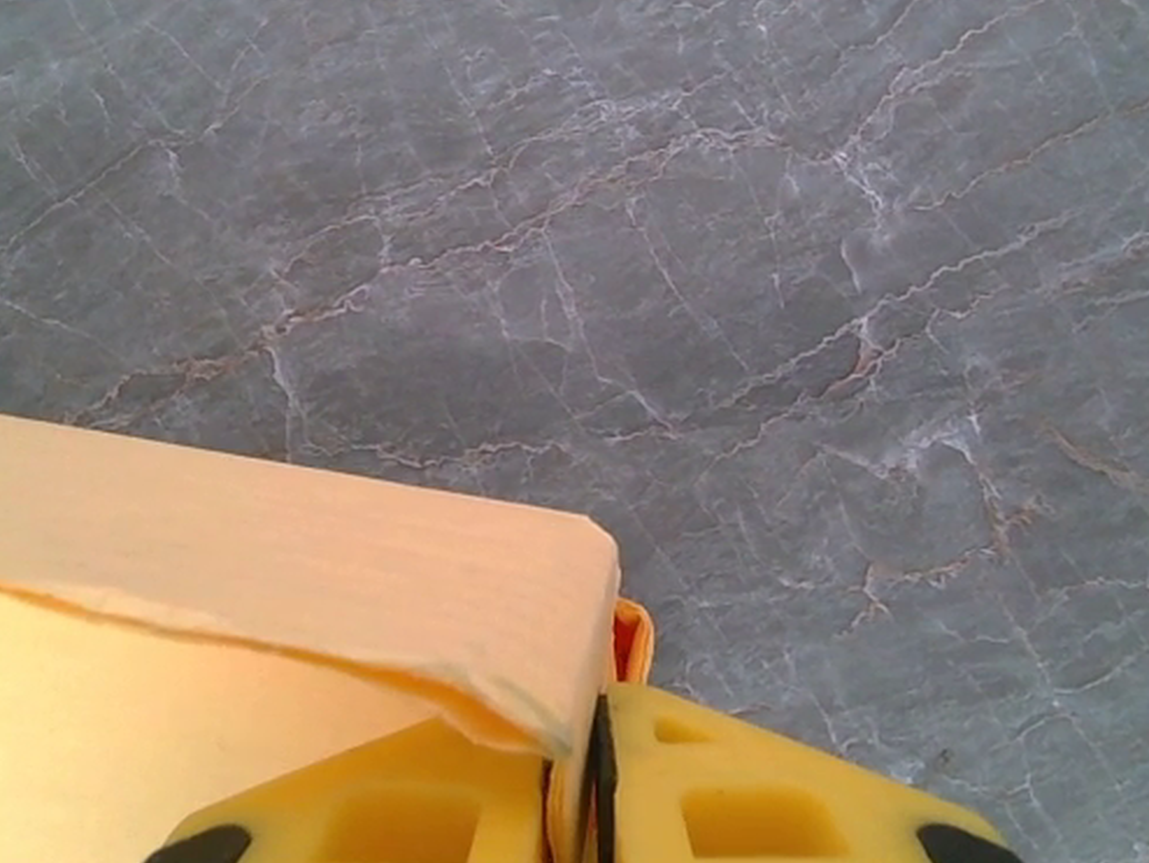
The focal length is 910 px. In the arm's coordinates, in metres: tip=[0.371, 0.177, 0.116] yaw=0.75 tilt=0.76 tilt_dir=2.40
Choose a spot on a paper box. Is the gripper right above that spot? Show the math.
Paper box: at (175, 605)
Going straight down, the gripper lands at: (618, 696)
Offset right in the picture: about -0.041 m
Offset up in the picture: about 0.011 m
Picture right, in the arm's axes = (cos(yaw), sin(yaw)) = (cos(0.75), sin(0.75)) = (0.732, 0.682)
Picture up, in the arm's axes = (-sin(yaw), cos(yaw)) = (-0.682, 0.732)
Move = offset right * picture right + offset up * picture up = -0.041 * (0.732, 0.682) + 0.011 * (-0.682, 0.732) = (-0.038, -0.020) m
New position = tip + move = (0.371, 0.177) + (-0.038, -0.020) = (0.333, 0.157) m
Length of the move = sqrt((-0.038)^2 + (-0.020)^2) = 0.043 m
Lined up (within 0.02 m)? 0.043 >= 0.02, so no
